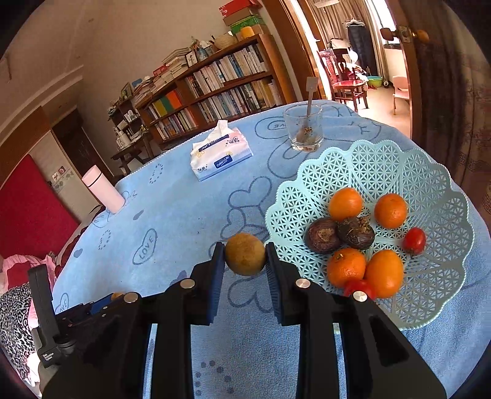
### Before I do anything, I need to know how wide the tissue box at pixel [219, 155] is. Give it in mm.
Roughly 125 millimetres

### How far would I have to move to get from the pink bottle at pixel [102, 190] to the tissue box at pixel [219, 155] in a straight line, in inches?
Roughly 15 inches

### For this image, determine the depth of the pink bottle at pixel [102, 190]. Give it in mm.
Roughly 449 millimetres

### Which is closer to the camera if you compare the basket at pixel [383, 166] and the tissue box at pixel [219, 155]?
The basket

